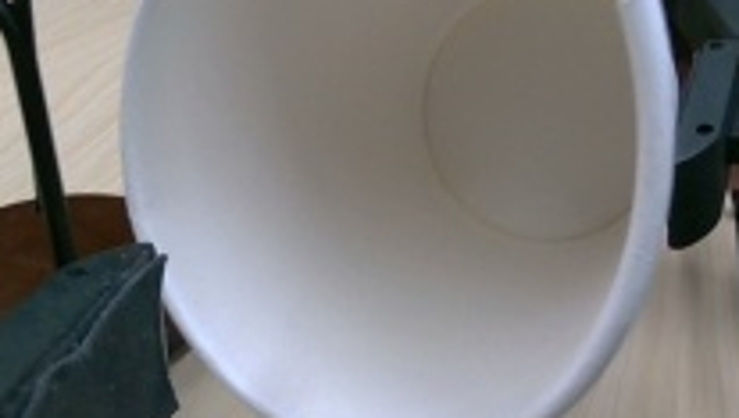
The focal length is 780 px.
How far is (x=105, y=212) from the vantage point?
31.8 cm

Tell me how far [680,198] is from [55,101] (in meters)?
0.371

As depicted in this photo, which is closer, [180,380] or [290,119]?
[290,119]

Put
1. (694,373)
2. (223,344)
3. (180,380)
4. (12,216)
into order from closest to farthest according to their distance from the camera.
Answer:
(223,344) < (180,380) < (694,373) < (12,216)

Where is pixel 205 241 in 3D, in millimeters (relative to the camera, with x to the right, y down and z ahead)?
(-29, 6, 138)

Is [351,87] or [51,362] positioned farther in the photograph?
[351,87]

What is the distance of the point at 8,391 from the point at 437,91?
11.2 cm

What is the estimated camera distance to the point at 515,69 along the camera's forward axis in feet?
0.502

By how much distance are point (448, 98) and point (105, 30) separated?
42.8 cm

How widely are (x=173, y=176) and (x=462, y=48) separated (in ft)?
0.202

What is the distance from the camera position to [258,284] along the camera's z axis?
0.462ft

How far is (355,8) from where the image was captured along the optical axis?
14.2cm

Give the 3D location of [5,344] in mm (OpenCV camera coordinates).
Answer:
(-34, 13, 72)

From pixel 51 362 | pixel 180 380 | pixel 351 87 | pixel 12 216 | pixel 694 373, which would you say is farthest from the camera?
pixel 12 216

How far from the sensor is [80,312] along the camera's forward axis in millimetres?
78

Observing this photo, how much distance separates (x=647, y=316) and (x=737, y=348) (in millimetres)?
35

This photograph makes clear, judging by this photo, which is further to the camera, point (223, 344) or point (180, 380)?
point (180, 380)

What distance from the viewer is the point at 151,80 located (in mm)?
130

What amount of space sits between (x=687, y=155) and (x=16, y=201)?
29.5 cm

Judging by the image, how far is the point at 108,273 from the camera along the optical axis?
8.8cm

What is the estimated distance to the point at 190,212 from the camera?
13.7 centimetres

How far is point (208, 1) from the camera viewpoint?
0.423 feet

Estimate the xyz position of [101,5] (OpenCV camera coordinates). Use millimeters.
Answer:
(-194, -147, 570)
